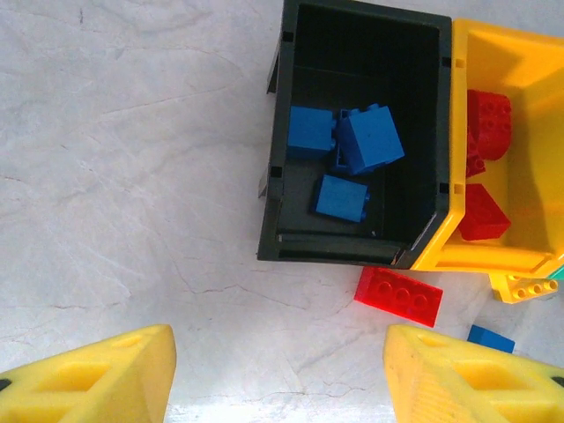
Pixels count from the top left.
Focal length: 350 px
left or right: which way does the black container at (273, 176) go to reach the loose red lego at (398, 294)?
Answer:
right
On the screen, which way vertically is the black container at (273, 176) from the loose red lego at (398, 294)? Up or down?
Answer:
up
